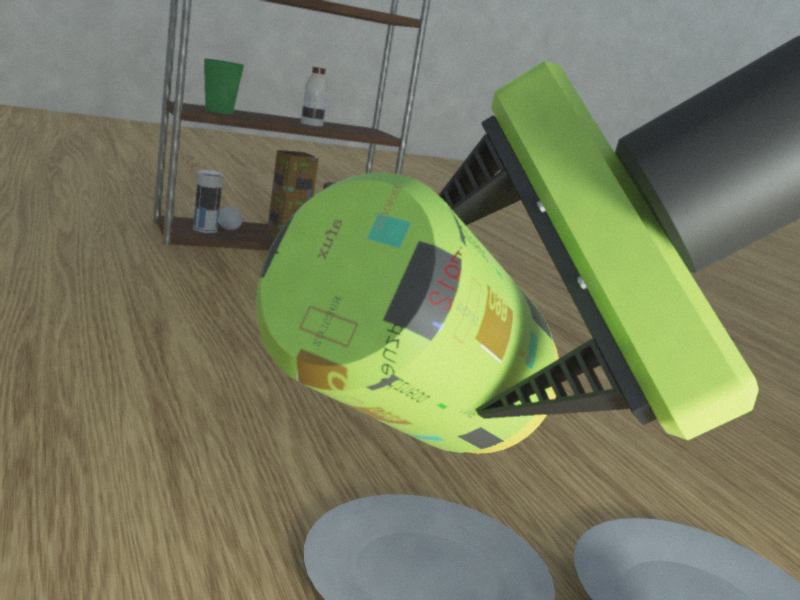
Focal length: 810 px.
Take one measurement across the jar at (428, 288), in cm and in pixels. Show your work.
Physical size ≈ 7.0 cm
Edges: (368, 414), (461, 221)
Apparent size = √((461 - 368)² + (414 - 221)²) = 214 px
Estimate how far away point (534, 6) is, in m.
4.061
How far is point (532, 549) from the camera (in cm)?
80.6
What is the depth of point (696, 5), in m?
4.421
